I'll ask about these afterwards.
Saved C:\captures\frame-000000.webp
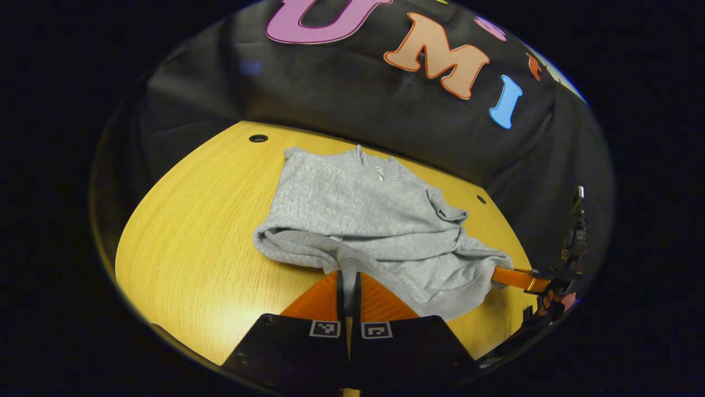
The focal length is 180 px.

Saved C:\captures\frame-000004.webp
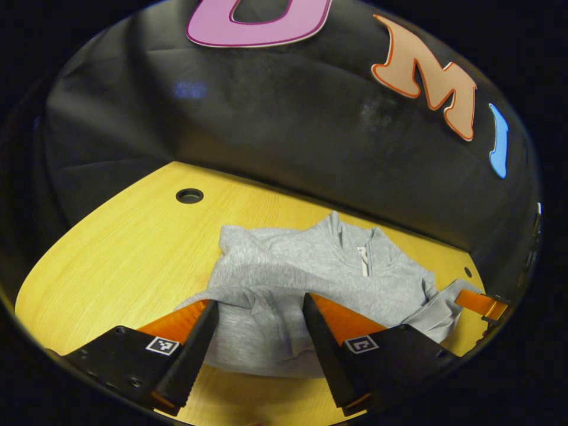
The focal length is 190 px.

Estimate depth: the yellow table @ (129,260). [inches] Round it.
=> Approx. 7 inches
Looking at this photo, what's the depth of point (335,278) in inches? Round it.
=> Approx. 9 inches
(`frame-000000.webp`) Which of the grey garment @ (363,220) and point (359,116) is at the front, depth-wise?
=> The grey garment @ (363,220)
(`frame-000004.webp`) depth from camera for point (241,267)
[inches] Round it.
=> Approx. 7 inches
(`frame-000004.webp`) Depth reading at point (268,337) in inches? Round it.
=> Approx. 5 inches
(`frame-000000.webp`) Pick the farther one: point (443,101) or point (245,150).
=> Point (443,101)
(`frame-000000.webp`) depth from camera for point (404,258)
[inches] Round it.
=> Approx. 9 inches
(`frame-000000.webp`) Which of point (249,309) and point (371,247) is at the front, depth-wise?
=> Point (249,309)
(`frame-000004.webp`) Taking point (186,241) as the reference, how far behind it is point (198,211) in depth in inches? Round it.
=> Approx. 2 inches
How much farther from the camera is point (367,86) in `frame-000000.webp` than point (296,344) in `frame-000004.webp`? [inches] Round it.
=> 10 inches
